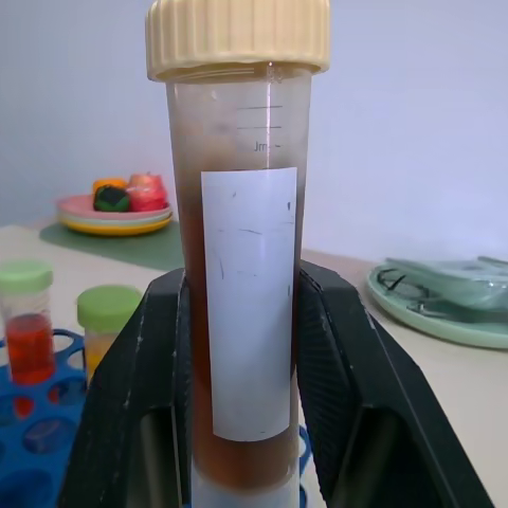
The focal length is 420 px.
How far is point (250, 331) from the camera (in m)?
0.082
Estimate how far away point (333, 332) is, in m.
0.069
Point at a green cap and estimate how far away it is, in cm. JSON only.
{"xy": [105, 307], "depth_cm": 20.2}
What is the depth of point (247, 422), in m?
0.089
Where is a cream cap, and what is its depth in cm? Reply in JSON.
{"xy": [189, 32], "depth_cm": 6.7}
